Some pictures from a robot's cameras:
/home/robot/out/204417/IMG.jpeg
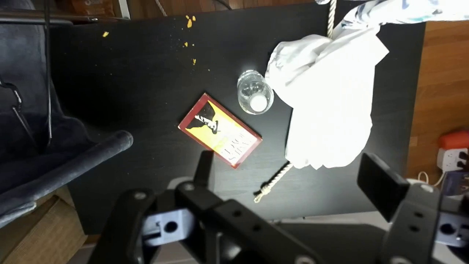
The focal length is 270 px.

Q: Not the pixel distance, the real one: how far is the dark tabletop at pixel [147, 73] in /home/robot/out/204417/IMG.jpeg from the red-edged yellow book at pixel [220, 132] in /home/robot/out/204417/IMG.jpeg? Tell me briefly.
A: Straight line: 8.5in.
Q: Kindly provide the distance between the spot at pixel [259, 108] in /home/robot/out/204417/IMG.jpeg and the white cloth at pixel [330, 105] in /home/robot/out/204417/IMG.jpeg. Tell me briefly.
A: Around 8.5in, point to point.
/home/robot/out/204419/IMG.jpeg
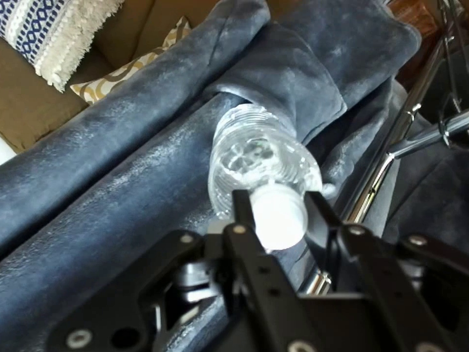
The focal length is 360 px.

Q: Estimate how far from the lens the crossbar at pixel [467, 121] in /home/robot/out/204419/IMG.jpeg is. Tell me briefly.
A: Maybe 16.4in.
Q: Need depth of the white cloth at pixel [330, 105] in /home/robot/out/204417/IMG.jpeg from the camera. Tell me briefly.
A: 23.1in or so.
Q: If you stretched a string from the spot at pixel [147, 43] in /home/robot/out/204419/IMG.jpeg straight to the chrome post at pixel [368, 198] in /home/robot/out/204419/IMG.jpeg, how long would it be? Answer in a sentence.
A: That's roughly 38.5in.
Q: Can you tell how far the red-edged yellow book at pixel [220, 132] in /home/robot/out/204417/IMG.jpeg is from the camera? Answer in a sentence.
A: Its depth is about 25.8in.
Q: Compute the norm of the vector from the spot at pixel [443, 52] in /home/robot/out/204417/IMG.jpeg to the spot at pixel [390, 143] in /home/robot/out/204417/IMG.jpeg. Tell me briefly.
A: About 25.8in apart.
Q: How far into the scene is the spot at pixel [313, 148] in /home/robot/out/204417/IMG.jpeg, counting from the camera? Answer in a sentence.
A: I'd estimate 25.3in.
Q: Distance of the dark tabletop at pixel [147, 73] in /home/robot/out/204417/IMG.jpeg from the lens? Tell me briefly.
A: Looks like 24.3in.
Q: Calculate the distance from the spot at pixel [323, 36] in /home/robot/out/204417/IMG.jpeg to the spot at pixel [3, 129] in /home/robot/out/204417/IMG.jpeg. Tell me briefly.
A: Around 24.8in, point to point.
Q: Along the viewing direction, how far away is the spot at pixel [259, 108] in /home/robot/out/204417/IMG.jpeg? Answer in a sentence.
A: The depth is 17.7in.
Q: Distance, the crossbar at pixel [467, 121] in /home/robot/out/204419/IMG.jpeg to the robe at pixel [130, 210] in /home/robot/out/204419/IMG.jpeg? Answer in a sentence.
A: I get 14.8in.
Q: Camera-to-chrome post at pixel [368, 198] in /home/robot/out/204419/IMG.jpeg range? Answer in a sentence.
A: It's roughly 16.9in from the lens.
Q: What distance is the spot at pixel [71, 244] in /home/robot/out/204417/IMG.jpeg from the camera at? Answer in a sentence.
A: It's 32.6in away.
